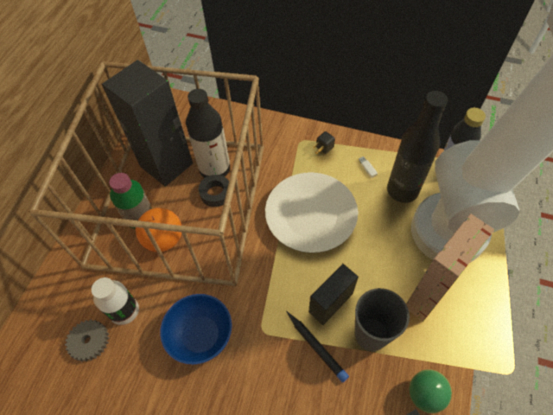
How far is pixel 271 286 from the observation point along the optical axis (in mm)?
752

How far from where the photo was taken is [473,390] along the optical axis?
1511mm

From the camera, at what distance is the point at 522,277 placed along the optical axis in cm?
170.9

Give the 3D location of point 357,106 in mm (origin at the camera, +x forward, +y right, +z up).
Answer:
(1285, 225, 280)

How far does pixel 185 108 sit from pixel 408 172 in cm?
47.3

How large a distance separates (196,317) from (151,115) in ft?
1.045

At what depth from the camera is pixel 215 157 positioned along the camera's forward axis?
808mm

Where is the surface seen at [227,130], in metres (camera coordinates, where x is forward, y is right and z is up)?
(0.924, -0.096, 0.153)

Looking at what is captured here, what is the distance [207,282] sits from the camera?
0.751 meters

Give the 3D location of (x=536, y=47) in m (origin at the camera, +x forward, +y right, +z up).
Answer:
(2.298, 1.316, 0.813)

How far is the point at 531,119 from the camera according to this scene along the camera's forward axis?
51.4cm

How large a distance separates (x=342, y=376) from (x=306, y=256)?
0.663 feet

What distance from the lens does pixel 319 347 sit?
0.685 m

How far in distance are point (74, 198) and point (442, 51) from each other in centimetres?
84.1

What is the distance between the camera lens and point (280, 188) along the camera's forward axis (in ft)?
2.716

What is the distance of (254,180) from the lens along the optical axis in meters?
0.825

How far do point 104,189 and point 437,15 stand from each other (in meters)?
0.772

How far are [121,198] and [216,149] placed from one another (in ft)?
0.565
